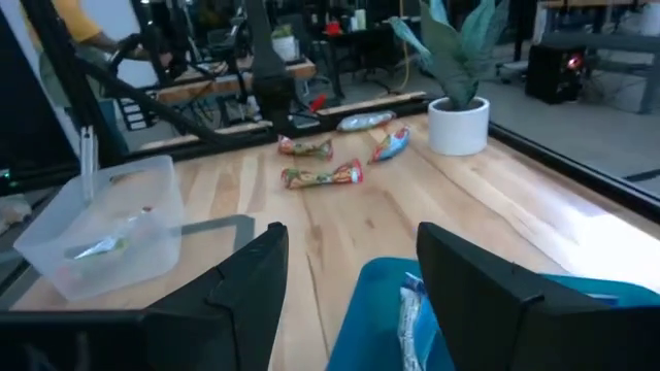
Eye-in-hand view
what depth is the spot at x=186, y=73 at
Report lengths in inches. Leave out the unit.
76.4
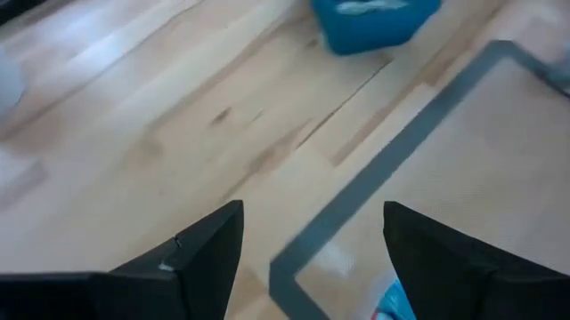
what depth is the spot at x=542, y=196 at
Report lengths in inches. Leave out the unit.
12.0
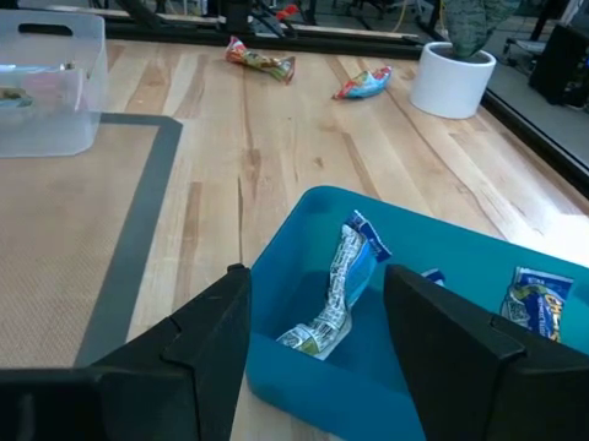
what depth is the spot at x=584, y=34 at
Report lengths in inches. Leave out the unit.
114.1
